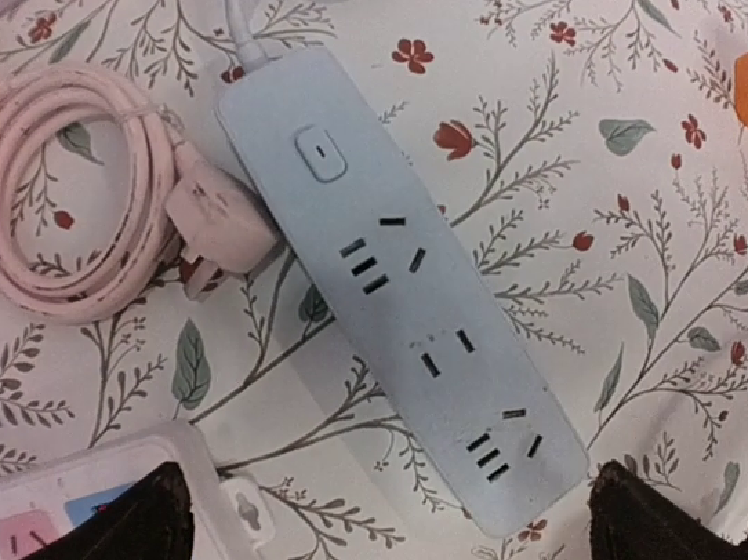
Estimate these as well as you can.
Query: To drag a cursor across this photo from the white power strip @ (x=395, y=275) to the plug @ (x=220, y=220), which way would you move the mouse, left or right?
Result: left
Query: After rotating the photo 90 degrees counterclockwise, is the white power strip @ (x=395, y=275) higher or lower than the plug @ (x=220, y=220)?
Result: higher
